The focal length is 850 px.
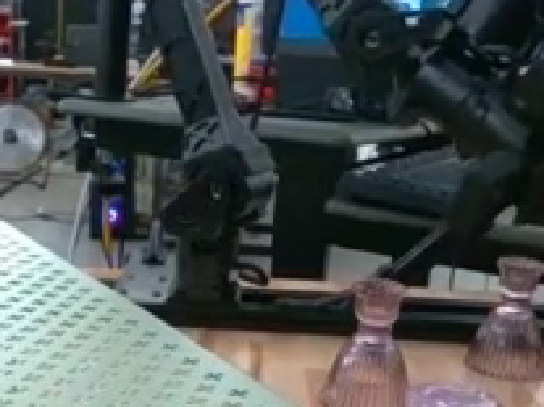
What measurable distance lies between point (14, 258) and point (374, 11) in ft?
1.23

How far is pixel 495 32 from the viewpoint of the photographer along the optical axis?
1.979ft

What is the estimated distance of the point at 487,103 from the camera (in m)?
0.60

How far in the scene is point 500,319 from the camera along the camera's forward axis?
2.337 feet

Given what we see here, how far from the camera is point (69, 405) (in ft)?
0.73

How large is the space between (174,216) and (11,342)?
459 mm

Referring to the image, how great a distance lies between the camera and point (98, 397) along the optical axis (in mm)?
228

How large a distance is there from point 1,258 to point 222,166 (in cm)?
36.5

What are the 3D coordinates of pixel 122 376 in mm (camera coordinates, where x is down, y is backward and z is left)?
(50, -241, 43)

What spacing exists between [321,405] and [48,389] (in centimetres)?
39.9

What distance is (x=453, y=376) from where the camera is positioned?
2.245 ft

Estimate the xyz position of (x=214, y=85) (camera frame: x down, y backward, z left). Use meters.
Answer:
(-0.090, -0.680, 0.046)

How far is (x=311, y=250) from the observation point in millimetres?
1100

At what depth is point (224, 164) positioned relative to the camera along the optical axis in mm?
680

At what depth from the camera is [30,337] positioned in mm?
261

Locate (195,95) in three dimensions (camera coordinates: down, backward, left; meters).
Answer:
(-0.082, -0.683, 0.060)
